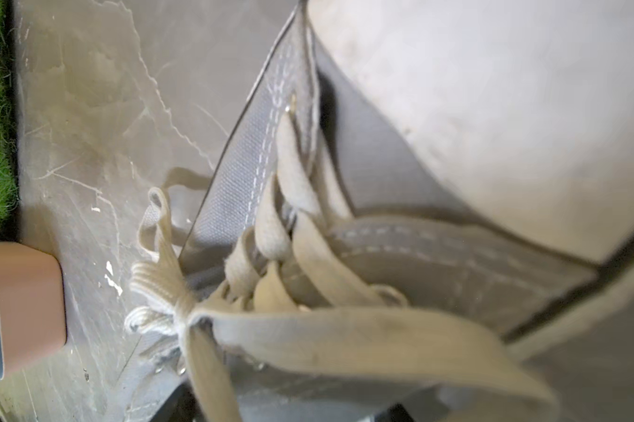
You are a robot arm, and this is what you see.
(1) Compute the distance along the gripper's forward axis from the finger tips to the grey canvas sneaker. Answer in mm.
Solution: 15 mm.
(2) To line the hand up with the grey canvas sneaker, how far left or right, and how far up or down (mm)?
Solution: Right 45 mm, up 91 mm.
